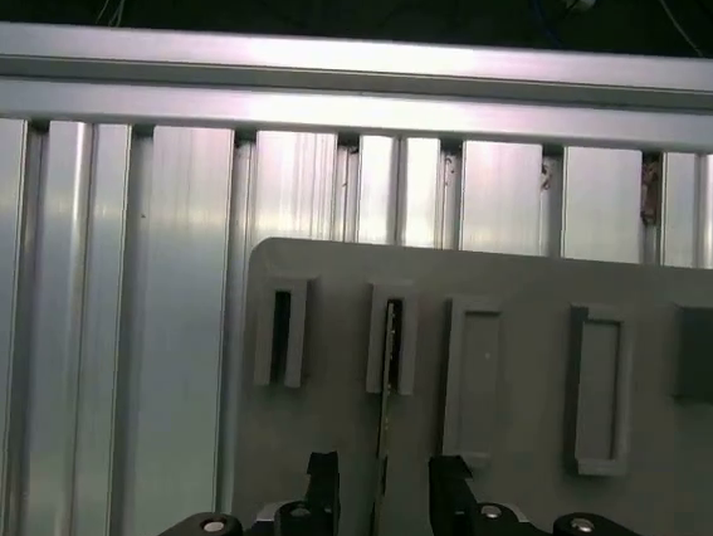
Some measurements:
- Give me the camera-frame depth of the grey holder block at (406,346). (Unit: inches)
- 6.3in.
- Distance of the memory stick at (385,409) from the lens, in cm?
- 17.6cm.
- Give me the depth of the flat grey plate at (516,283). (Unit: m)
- 0.184m.
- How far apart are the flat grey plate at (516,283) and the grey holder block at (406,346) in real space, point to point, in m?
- 0.052m.
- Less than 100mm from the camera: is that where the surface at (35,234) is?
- Nope.
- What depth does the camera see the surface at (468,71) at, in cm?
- 19.4cm.
